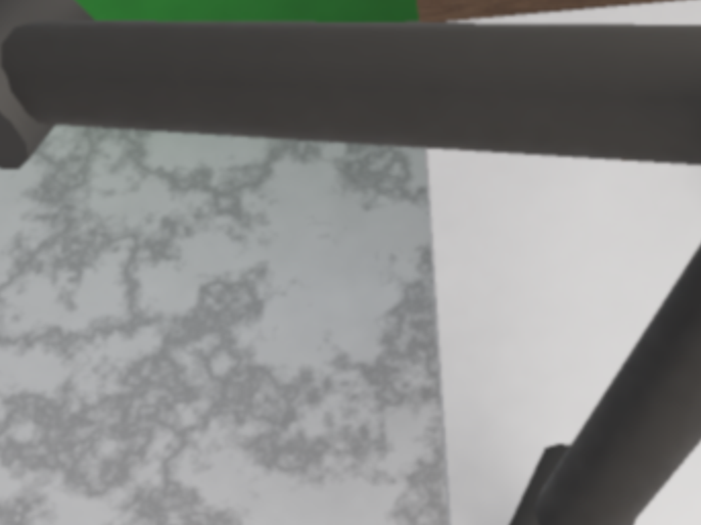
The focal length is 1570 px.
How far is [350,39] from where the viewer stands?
55.2 cm

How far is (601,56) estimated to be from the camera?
0.481 meters

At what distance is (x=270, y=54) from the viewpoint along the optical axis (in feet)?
1.875

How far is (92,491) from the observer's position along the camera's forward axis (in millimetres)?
1811

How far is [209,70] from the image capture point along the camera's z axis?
0.589m

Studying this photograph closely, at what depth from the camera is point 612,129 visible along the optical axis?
1.580 ft
